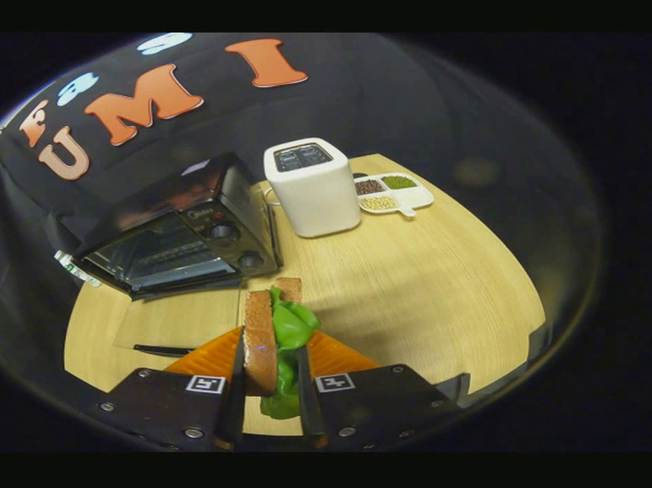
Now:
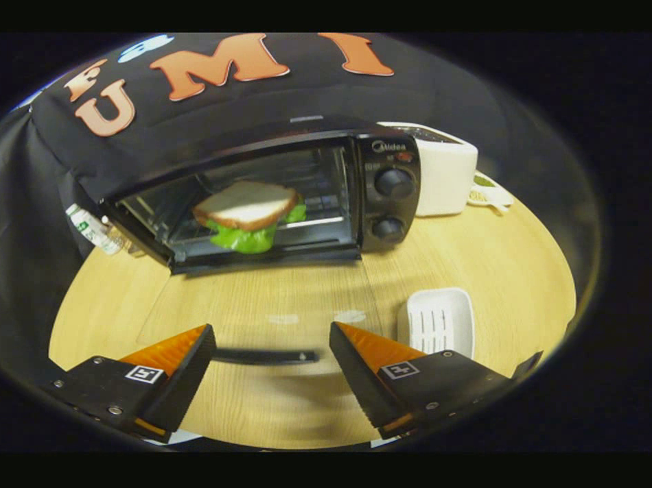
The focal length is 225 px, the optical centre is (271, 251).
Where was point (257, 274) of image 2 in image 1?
[181, 297]
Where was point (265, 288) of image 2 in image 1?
[185, 308]
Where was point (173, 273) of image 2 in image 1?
[133, 299]
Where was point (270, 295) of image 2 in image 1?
[187, 312]
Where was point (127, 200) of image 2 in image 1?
[89, 256]
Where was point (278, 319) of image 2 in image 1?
[191, 329]
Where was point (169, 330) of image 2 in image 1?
[135, 340]
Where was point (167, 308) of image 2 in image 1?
[133, 325]
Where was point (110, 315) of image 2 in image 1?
[101, 334]
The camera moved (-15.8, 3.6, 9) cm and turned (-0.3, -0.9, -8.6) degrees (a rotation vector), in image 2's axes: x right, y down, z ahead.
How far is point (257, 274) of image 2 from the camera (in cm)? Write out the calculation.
Same point in image 1: (181, 297)
Lens distortion: too large to triangulate
Depth ≈ 30.8 cm
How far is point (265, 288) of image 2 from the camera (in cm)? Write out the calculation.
Same point in image 1: (185, 308)
Lens distortion: too large to triangulate
Depth ≈ 28.8 cm
